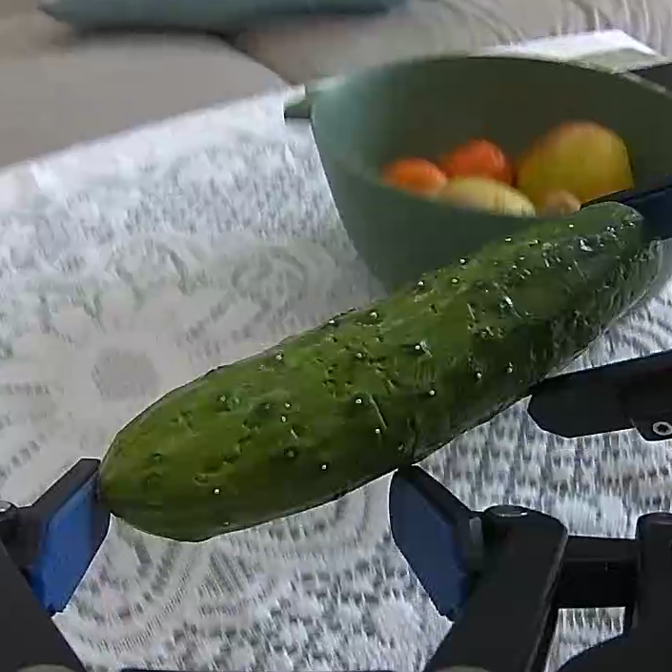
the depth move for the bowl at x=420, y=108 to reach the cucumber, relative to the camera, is closer
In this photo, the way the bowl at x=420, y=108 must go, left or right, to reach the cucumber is left.
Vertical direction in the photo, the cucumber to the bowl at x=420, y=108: up.
